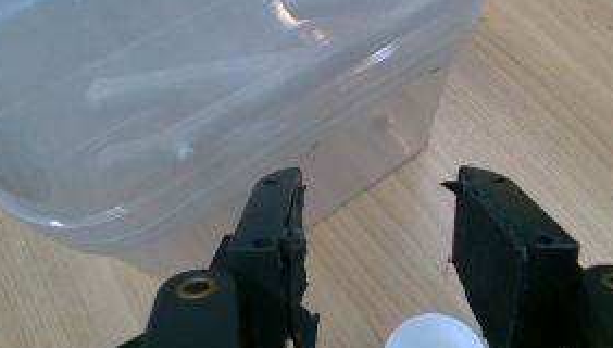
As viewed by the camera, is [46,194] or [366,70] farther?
[366,70]

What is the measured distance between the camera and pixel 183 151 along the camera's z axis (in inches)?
5.56

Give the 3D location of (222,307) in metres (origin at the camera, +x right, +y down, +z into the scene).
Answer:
(-0.011, 0.018, 0.064)

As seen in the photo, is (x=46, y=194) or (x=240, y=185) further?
(x=240, y=185)

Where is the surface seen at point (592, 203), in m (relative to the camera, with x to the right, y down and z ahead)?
(0.153, 0.016, 0.242)

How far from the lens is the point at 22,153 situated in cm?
11.9

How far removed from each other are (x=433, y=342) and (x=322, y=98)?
9.6 cm

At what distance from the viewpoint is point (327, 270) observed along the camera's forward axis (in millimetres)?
240

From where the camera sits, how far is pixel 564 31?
294mm

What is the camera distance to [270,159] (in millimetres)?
161

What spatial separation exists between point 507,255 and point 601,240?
201 millimetres

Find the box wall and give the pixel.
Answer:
[151, 53]

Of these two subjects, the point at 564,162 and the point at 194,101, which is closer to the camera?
the point at 194,101

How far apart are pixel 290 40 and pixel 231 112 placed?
0.027 meters

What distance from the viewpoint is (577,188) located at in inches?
9.72

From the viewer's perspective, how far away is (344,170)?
0.221 m

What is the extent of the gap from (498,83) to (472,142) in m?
0.046

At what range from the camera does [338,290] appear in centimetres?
23.5
